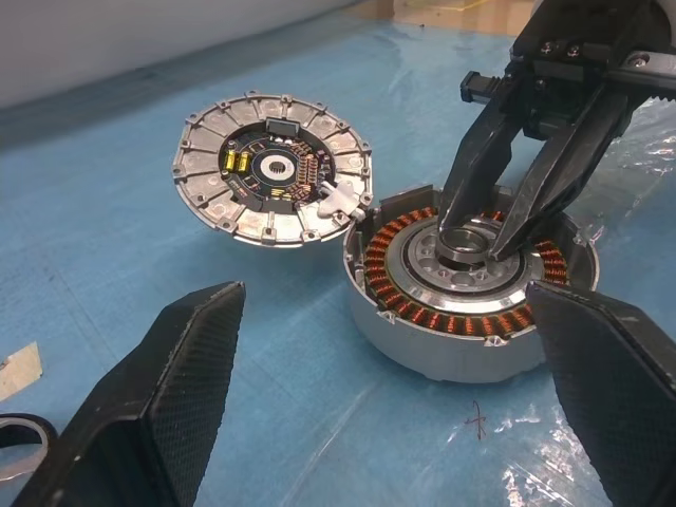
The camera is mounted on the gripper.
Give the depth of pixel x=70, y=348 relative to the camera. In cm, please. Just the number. 18.7
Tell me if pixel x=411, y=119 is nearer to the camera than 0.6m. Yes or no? yes
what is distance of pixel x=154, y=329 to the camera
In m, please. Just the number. 0.074
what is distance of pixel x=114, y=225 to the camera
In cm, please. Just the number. 26.2
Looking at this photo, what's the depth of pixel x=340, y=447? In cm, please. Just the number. 13.9
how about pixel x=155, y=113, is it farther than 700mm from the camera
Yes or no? no
